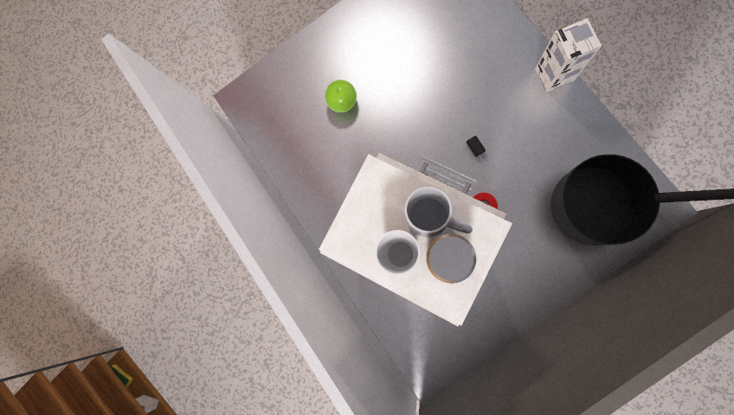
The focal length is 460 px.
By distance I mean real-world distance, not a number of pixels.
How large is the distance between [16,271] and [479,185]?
205.8 centimetres

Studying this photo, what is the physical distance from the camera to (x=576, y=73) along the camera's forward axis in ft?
3.627

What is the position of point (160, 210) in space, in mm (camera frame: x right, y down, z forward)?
(-889, 13, 1978)

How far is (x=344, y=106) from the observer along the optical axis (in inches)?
46.19

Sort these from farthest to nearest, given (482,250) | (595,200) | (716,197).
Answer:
(595,200) > (716,197) > (482,250)

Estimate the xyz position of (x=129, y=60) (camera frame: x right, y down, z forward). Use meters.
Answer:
(-0.478, -0.295, 0.923)

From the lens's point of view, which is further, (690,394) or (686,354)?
(690,394)

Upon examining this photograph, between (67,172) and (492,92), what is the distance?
189.2cm

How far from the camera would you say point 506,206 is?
1.143 m

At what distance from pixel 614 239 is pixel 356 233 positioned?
69.5 cm

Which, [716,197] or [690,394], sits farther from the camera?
[690,394]

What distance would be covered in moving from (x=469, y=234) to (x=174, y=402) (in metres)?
1.655

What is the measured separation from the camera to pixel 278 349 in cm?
183.5

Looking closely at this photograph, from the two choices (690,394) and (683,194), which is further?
(690,394)

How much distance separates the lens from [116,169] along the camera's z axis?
2.030 metres

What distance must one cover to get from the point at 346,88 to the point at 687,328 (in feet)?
2.834

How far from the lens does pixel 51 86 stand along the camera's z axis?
2.128 metres

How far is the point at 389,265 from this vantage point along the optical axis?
2.302ft

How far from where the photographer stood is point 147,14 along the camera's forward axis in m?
2.109

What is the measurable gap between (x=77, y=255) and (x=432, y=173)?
5.934 ft

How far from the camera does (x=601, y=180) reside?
1117 millimetres

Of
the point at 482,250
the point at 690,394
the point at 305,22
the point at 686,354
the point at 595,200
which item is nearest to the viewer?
the point at 686,354

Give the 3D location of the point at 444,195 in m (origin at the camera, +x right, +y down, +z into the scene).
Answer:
(0.109, -0.016, 0.645)
